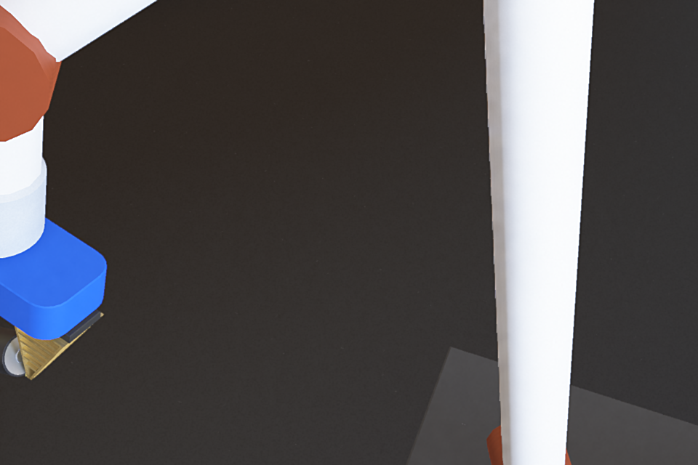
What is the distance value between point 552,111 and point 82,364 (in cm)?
160.3

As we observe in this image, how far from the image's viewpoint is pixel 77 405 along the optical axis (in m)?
1.72

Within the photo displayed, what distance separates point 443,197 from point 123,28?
51.20 inches

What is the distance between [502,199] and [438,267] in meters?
1.62

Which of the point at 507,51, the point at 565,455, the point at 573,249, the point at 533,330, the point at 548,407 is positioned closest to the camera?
the point at 507,51

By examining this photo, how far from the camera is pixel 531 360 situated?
517 millimetres

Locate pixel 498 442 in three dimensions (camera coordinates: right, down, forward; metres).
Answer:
(0.120, 0.170, 0.665)

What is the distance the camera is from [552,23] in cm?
34.7

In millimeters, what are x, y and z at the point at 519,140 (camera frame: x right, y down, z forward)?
(81, -44, 395)

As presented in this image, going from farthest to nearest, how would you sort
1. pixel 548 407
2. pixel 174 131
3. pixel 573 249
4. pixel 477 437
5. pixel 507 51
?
pixel 174 131 > pixel 477 437 > pixel 548 407 > pixel 573 249 > pixel 507 51

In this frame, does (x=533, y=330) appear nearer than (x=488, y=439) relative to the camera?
Yes

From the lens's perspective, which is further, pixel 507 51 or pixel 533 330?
pixel 533 330

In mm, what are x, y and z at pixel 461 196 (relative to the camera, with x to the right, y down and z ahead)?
(305, -98, 2240)

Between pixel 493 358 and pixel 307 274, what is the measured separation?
19.21 inches

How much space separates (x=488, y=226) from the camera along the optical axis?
2159 mm

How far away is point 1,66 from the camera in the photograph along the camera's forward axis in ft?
1.07

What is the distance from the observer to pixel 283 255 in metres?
2.05

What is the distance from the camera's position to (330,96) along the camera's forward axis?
2.55 m

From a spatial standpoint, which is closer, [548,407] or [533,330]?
[533,330]

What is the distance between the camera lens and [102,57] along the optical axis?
2.65m

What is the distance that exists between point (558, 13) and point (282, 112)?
2171 millimetres

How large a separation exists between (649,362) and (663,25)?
5.144 feet

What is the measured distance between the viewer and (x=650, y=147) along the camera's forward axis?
2.43 meters
